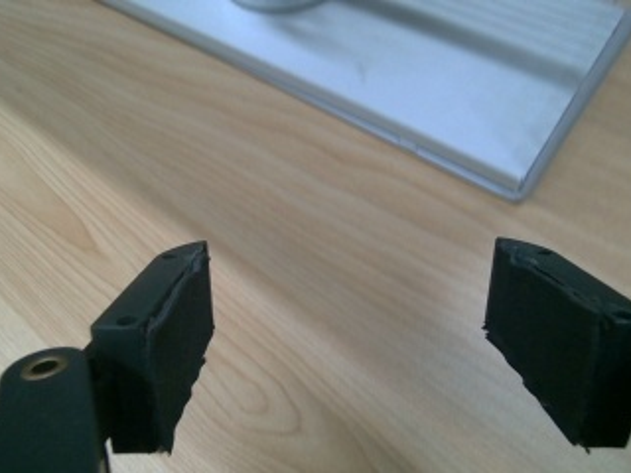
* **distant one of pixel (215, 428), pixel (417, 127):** Pixel (417, 127)
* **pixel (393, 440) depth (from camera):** 6 inches
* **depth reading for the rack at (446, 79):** 9 inches
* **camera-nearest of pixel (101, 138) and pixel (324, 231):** Pixel (324, 231)
